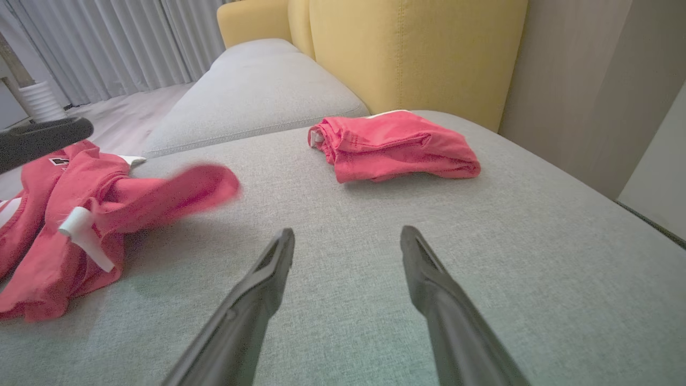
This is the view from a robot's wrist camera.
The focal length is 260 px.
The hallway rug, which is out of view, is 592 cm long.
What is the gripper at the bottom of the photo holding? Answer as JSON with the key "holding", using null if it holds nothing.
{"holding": null}
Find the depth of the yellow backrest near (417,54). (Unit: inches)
20.7 in
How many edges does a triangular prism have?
Nine edges
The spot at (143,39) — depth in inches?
112.6 in
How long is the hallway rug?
The hallway rug is 592 cm long.
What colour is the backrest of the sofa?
The backrest of the sofa is yellow.
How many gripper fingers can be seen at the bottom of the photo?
Two fingers
